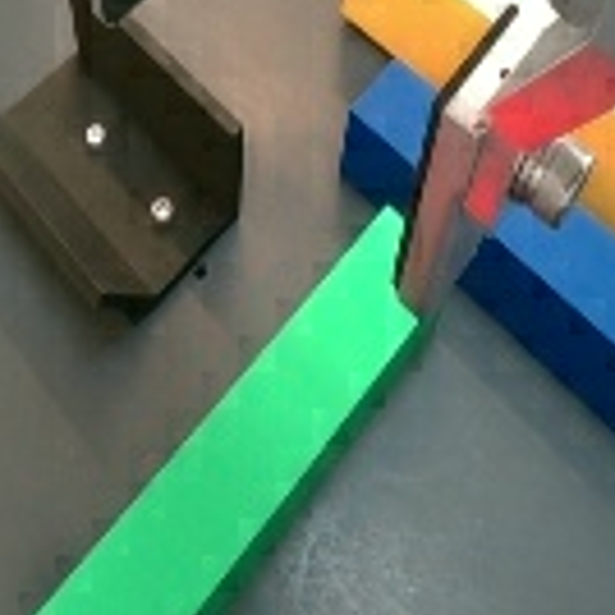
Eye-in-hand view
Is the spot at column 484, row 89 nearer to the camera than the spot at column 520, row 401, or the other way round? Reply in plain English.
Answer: It's the spot at column 484, row 89.
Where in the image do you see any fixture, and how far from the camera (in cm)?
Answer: column 112, row 172, 35 centimeters
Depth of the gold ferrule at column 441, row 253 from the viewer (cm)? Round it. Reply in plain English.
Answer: I can't find the gold ferrule in this picture.
